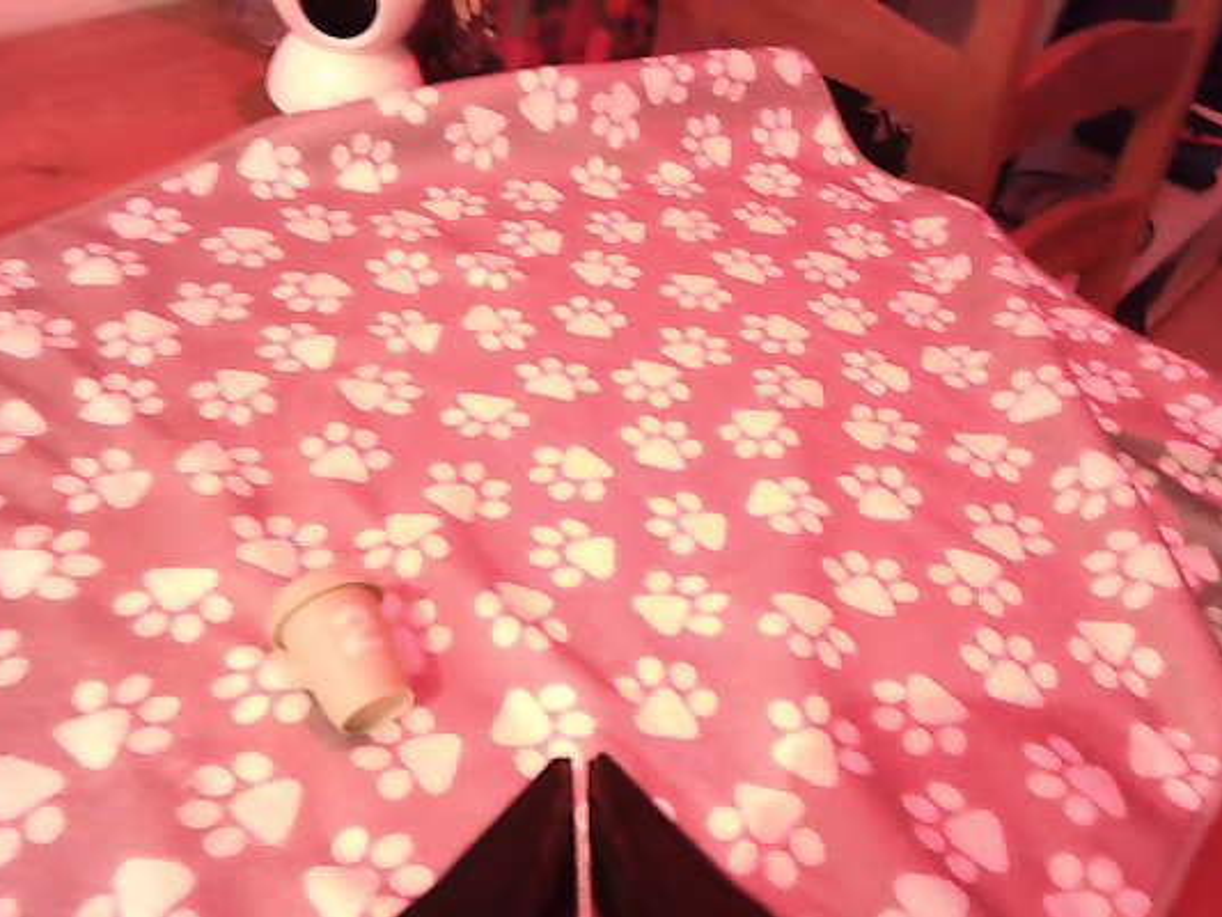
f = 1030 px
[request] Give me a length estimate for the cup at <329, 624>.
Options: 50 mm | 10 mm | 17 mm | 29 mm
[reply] 50 mm
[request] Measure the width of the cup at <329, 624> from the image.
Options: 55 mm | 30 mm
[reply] 30 mm
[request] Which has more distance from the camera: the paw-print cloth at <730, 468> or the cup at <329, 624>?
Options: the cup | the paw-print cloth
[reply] the paw-print cloth
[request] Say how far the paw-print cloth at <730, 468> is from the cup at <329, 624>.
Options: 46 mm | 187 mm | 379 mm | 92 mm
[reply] 187 mm
